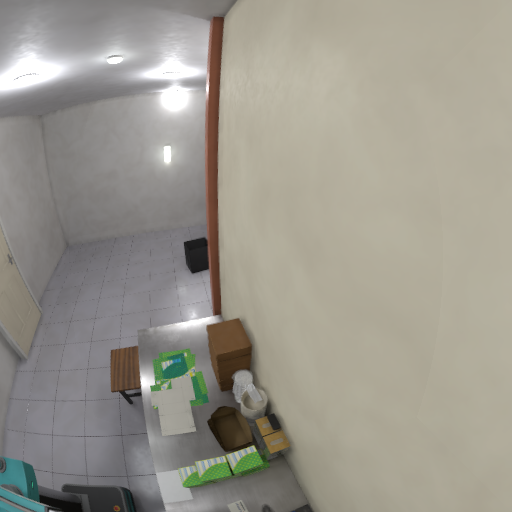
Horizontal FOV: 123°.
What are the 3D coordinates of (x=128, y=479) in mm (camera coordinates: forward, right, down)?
(1117, -1035, 1815)

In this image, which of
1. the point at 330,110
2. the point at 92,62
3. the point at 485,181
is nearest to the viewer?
the point at 485,181

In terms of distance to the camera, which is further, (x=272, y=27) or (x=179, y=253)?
(x=179, y=253)

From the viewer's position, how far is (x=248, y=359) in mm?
1159

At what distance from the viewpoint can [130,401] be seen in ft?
5.612

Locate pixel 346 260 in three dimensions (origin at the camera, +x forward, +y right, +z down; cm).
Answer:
(42.2, 16.8, 0.8)

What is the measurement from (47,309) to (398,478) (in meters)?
4.085

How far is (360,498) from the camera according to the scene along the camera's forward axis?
374mm

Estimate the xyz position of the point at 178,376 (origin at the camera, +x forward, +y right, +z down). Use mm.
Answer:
(1327, -493, 766)

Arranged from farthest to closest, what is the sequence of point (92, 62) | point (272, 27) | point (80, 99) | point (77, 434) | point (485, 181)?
1. point (80, 99)
2. point (77, 434)
3. point (92, 62)
4. point (272, 27)
5. point (485, 181)

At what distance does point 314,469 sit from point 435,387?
2.424 ft

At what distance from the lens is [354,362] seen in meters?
0.425

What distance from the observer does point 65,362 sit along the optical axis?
1.930m

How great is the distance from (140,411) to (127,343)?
87.9 cm

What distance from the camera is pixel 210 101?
3.382 feet

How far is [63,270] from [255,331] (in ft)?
13.658

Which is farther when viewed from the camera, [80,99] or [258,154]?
[80,99]

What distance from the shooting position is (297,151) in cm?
50.9

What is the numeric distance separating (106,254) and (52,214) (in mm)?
1462

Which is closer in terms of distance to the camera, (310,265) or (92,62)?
(310,265)

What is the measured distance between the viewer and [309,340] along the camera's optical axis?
593mm

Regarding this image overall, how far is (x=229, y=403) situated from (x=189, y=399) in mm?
240

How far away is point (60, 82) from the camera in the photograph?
4.199ft
